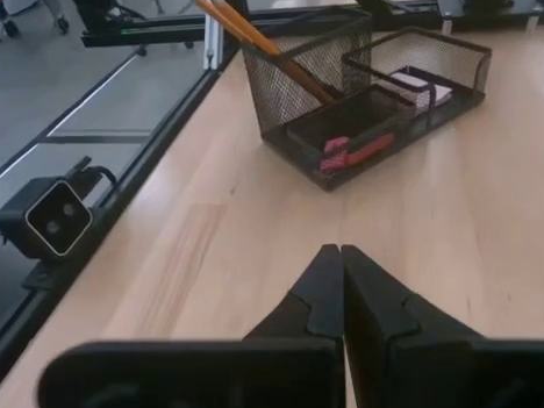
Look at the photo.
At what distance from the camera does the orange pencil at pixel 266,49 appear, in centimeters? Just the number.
28

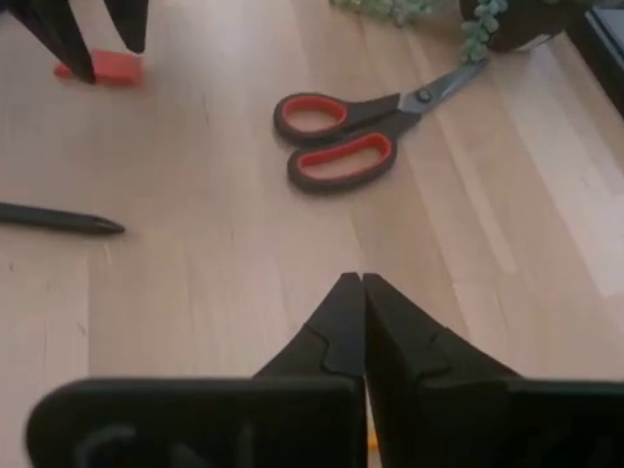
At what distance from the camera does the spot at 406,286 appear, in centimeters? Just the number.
23

